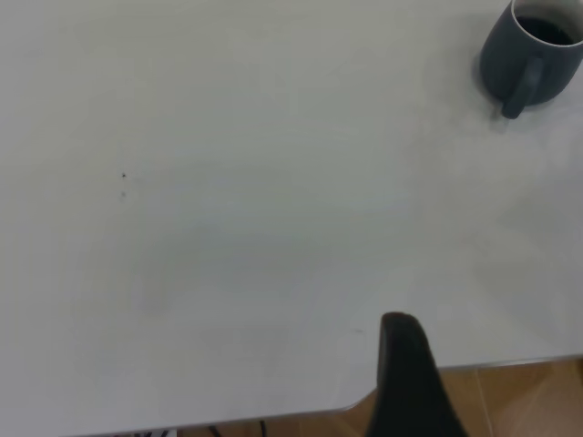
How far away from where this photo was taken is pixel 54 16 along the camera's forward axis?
2.039ft

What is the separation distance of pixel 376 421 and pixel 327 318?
0.401 metres

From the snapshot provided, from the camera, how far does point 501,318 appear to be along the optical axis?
1.591 feet

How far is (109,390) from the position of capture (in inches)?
17.76

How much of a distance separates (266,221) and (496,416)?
112.9 cm

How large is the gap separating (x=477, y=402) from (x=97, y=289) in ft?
3.873

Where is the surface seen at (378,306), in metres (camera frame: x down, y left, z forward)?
(0.071, -0.070, 0.487)

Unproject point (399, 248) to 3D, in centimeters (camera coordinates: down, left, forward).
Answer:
(2.1, -9.3, 51.2)

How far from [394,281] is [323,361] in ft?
0.315

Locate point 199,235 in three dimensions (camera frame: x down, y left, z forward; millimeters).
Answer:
(9, 90, 512)

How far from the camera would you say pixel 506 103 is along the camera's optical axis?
560 mm

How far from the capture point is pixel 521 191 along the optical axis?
1.774 ft

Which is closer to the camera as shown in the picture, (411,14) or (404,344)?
(404,344)

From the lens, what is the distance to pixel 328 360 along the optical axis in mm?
466

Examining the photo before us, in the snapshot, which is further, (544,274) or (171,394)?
(544,274)

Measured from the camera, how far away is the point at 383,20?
24.94 inches

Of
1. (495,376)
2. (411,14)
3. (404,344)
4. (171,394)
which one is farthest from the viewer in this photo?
(495,376)

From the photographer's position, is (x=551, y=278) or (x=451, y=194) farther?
(x=451, y=194)

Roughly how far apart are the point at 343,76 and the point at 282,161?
12.5 cm

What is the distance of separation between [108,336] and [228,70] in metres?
0.300

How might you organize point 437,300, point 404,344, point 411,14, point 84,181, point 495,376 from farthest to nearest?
point 495,376, point 411,14, point 84,181, point 437,300, point 404,344

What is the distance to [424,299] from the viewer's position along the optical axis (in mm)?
491

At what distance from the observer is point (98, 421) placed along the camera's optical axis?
44.1 centimetres
